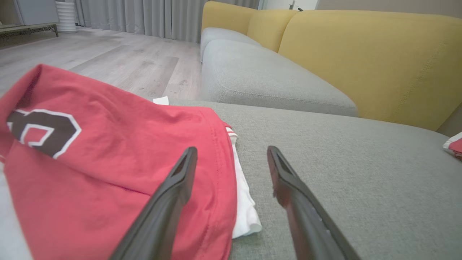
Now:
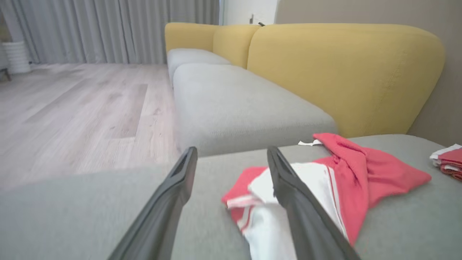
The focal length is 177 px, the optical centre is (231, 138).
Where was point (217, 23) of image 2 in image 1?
[256, 8]
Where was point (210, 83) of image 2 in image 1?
[238, 55]
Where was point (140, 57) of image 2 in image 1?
[176, 34]
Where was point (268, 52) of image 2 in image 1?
[302, 36]
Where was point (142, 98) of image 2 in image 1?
[171, 68]
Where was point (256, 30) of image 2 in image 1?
[294, 14]
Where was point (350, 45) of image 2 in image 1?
[388, 31]
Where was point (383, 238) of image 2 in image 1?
[375, 174]
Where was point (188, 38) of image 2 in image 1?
[224, 19]
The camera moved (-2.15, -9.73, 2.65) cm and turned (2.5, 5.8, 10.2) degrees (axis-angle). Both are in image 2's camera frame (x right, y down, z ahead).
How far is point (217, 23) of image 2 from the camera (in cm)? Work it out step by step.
In image 1: (256, 8)
Lens distortion: small
With the camera's turn undone = (256, 8) rotated by (-2.5, -5.8, -10.2) degrees = (216, 19)
Disparity in y = 19 - 23 = -4 px, too small to triangulate
Depth by eye ≈ 314.2 cm
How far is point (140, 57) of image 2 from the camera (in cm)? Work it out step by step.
In image 1: (176, 34)
Lens distortion: small
With the camera's turn undone = (176, 34) rotated by (-2.5, -5.8, -10.2) degrees = (140, 53)
Disparity in y = 53 - 57 = -4 px, too small to triangulate
Depth by eye ≈ 299.5 cm
